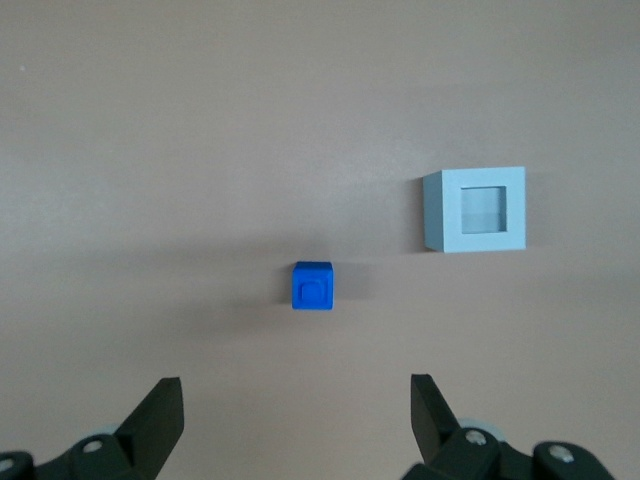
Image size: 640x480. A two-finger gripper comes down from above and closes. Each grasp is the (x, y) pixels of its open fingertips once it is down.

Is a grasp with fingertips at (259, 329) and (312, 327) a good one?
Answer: No

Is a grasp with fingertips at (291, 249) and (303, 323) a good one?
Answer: Yes

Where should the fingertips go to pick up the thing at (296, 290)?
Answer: [[285, 285], [341, 286]]

